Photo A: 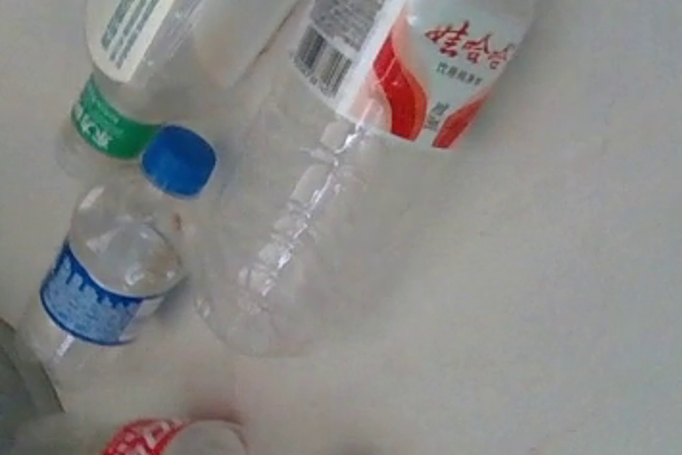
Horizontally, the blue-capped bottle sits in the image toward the left.
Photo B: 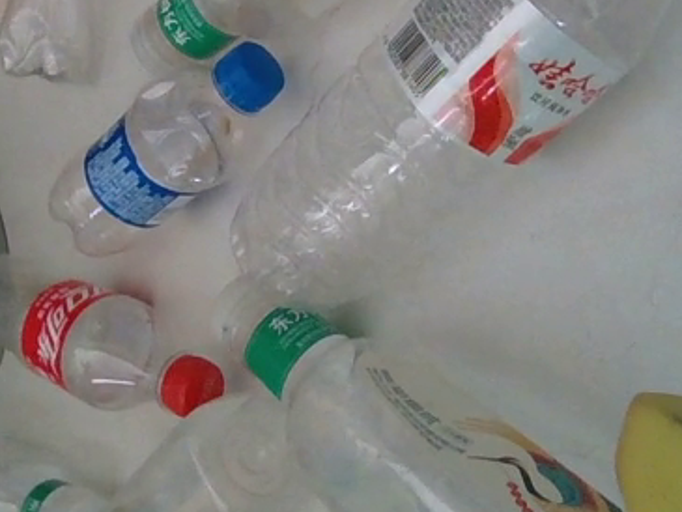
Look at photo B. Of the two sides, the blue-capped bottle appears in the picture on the left.
